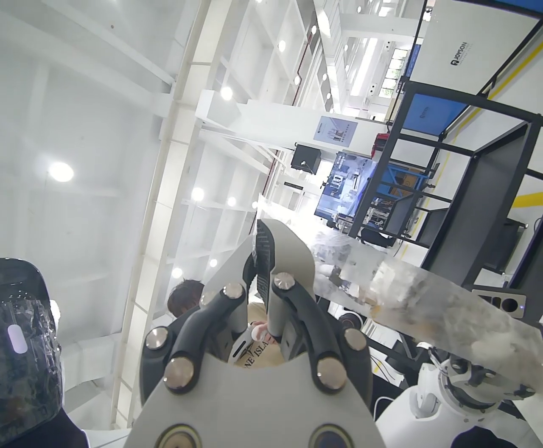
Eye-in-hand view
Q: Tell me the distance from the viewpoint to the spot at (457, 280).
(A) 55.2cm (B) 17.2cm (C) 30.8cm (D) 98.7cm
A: (A)
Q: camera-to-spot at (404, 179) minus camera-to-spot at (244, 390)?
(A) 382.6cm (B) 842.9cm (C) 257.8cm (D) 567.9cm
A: (C)
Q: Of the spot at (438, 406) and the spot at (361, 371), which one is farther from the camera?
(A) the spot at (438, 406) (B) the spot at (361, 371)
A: (A)
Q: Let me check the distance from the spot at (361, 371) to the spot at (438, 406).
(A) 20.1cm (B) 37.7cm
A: (B)
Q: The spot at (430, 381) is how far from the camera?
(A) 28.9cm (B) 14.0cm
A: (A)
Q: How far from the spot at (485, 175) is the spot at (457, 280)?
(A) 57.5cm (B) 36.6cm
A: (B)
